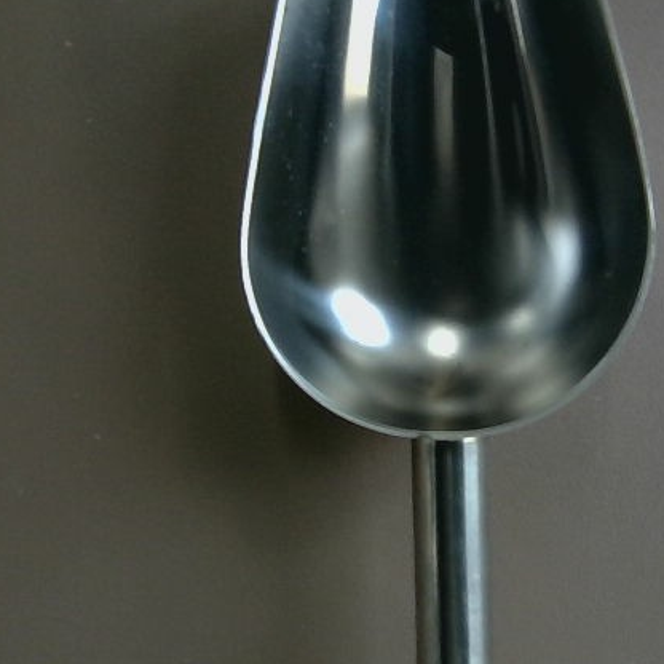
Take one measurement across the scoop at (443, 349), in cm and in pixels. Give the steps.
Physical size ~ 8.6 cm
Endpoints: (270, 349), (612, 349)
Size in the image = 612 - 270 = 342 px
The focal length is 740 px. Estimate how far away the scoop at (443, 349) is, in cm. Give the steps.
Distance = focal length * physical size / size in the image = 740 * 8.6 / 342 = 18.6 cm
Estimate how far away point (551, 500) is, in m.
0.214
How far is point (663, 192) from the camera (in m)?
0.216
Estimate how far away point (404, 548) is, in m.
0.215
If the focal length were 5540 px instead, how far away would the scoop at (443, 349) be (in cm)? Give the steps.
Distance = focal length * physical size / size in the image = 5540 * 8.6 / 342 = 139.3 cm
